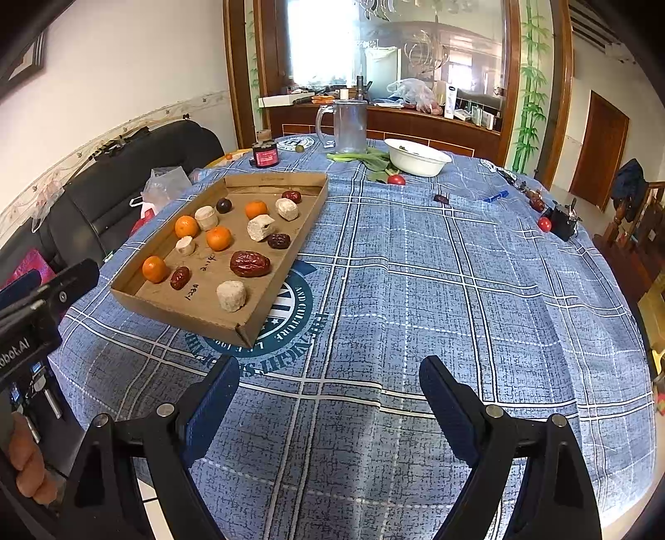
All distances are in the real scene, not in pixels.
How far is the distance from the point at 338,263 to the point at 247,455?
0.22 metres

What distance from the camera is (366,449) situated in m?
0.15

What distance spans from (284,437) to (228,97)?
6.521 ft

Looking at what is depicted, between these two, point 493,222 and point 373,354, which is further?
point 493,222

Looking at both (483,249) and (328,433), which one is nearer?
(328,433)

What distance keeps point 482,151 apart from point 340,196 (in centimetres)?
86.6

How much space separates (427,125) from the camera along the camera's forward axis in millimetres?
851

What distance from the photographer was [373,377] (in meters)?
0.19

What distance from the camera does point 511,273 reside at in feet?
0.90

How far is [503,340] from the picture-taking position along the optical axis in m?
0.20

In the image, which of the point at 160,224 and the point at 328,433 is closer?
the point at 328,433

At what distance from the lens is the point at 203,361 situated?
0.20 meters

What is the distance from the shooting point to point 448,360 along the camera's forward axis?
198 millimetres

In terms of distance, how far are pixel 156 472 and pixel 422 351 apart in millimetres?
209

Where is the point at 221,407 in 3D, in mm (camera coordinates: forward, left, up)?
(80, 39, -44)

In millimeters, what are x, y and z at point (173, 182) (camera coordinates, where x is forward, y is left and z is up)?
(741, 561, 377)

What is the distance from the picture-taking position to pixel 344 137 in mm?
526
